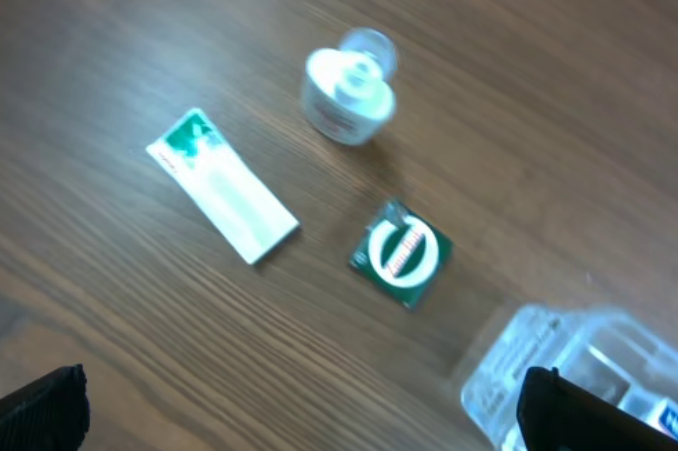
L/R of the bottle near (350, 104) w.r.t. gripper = right
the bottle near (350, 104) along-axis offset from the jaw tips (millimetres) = 220
